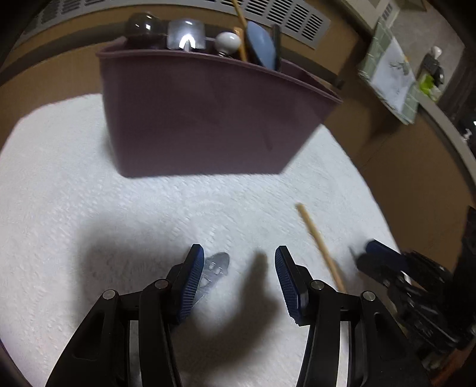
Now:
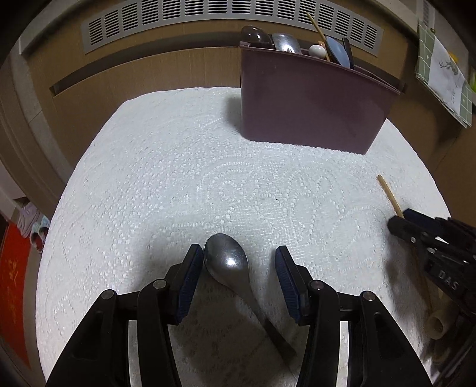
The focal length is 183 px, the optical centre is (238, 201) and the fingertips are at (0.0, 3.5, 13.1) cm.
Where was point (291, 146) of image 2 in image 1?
[179, 180]
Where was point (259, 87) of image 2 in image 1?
[127, 108]
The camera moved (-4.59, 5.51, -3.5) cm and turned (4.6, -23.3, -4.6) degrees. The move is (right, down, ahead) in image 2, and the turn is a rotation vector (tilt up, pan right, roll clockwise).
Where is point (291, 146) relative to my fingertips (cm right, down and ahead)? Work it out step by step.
Same point in image 1: (179, 180)
Lens distortion: small
Corrected for the turn = (179, 180) rotated by (-4.6, 23.3, 4.6) degrees = (257, 194)
Shift in y = 194 − 146 = 48 px
Pixels from centre = 194 − 201 = -7 px
Depth = (focal length × move down − pixels from centre × move ahead) ÷ shift = (183 × 5.51 − (-7) × (-3.5)) ÷ 48 = (1008.33 − 24.5) ÷ 48 = 983.83 ÷ 48 = 20.5 cm
Right of the camera ≈ 6.3 cm
Down from the camera ≈ -6.5 cm
Offset = (right, down, depth) − fingertips = (6.3, -6.5, 20.5) − (0.0, 3.5, 13.1) = (6.3, -10.0, 7.4) cm
Would the fingertips close on that exact spot? no
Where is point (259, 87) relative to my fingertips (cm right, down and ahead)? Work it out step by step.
Same point in image 1: (127, 108)
Lens distortion: too large to triangulate
Depth by eye ≈ 14.5 cm
Right of the camera ≈ 1.9 cm
Down from the camera ≈ -10.4 cm
Offset = (right, down, depth) − fingertips = (1.9, -10.4, 14.5) − (0.0, 3.5, 13.1) = (1.9, -13.9, 1.4) cm
Would the fingertips close on that exact spot? no
